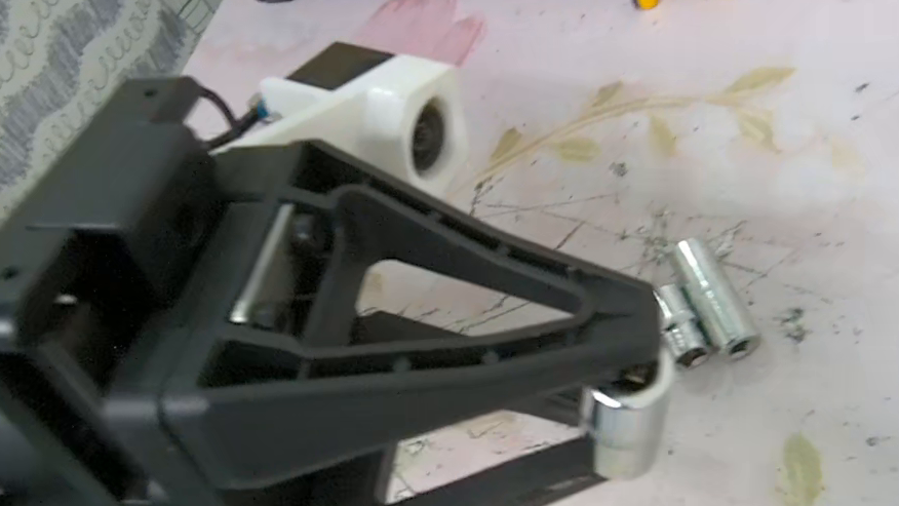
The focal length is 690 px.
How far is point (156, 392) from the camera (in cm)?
10.4
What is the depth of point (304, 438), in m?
0.11
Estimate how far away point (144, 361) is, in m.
0.11
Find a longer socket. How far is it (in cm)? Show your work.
Location: (732, 333)
Opposite edges: (685, 239), (743, 355)
Size in pixels = √((743 − 685)² + (355 − 239)²) = 130 px
Real size ≈ 4.9 cm
Depth = focal length × real size / size in pixels = 690 × 4.9 / 130 = 26.0 cm
